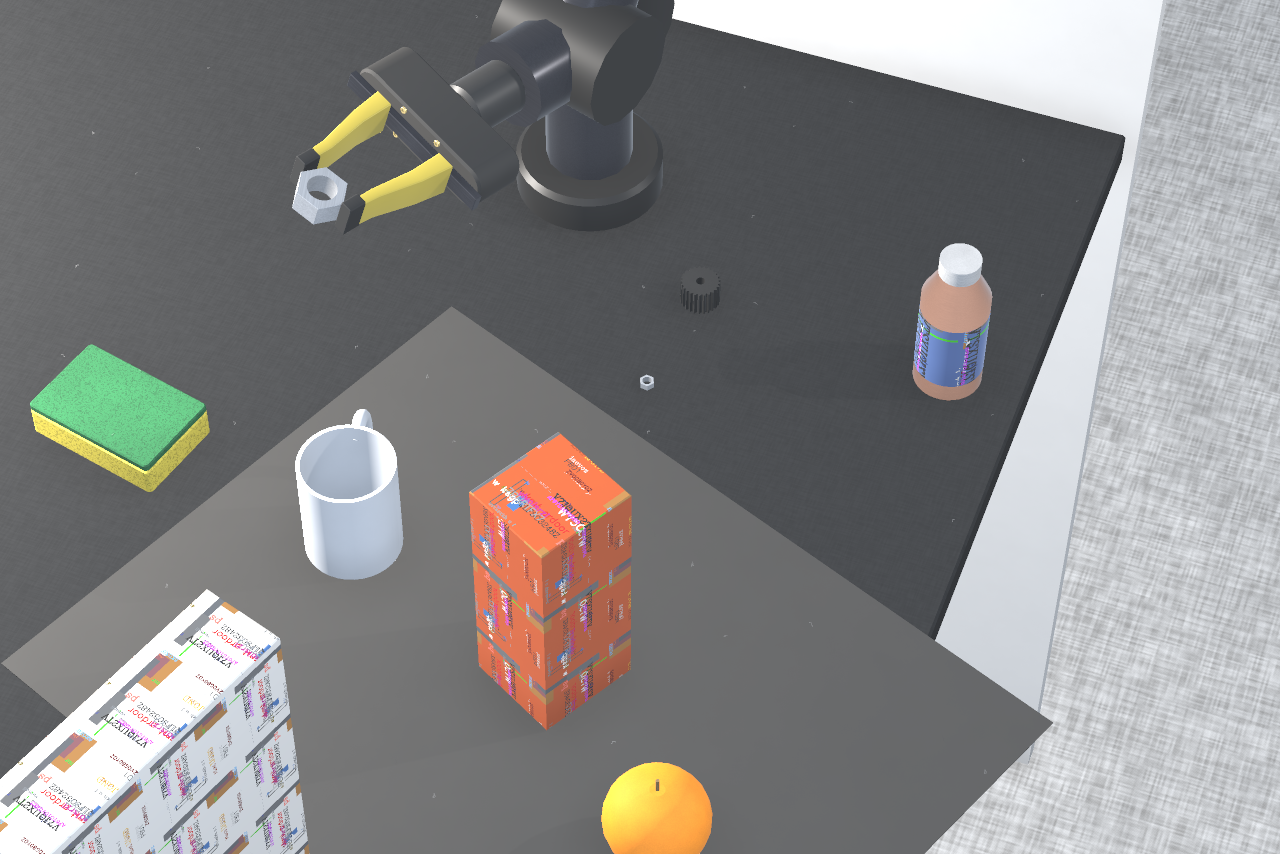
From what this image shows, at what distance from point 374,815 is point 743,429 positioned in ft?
1.35

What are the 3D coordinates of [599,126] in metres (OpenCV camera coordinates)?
(-0.030, -0.222, 2.354)

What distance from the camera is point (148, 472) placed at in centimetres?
222.9

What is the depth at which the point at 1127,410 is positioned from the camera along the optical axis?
11.285ft

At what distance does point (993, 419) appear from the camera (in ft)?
7.53

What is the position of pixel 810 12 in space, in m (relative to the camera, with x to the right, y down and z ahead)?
(0.134, -0.326, 2.504)

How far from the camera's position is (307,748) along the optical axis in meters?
2.11

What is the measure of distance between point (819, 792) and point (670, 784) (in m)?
0.12

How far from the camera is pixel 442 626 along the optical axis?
7.125 feet

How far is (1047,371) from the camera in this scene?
2.71 meters

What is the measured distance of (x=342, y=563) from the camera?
2.18 metres

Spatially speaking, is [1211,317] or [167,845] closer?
[167,845]

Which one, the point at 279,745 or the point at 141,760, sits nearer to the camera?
the point at 141,760

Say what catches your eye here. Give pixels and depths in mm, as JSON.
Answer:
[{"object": "mug", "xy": [350, 500], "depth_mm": 2133}, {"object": "bottle", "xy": [953, 325], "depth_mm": 2243}]

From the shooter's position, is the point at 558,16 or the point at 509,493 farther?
the point at 558,16

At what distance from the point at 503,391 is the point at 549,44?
259mm

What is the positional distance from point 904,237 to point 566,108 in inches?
10.93

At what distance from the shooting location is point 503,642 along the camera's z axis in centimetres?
209.4
